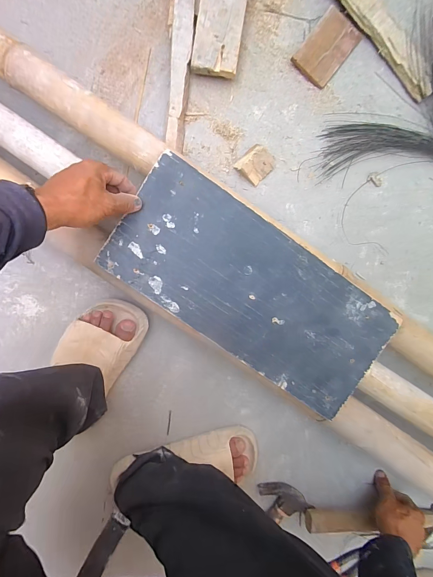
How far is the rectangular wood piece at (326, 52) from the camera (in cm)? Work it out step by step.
Opposite edges: (348, 19), (304, 76)
Real span ≈ 13.0 cm
Span in pixels = √((348 - 304)² + (76 - 19)²) = 72 px
Focal length ≈ 290 px
Distance = focal length · real span / span in pixels = 290 · 13.0 / 72 = 52.4 cm
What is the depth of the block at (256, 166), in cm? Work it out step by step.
Opposite edges: (243, 177), (269, 151)
Real span ≈ 6.6 cm
Span in pixels = √((269 - 243)² + (177 - 151)²) = 37 px
Distance = focal length · real span / span in pixels = 290 · 6.6 / 37 = 51.7 cm
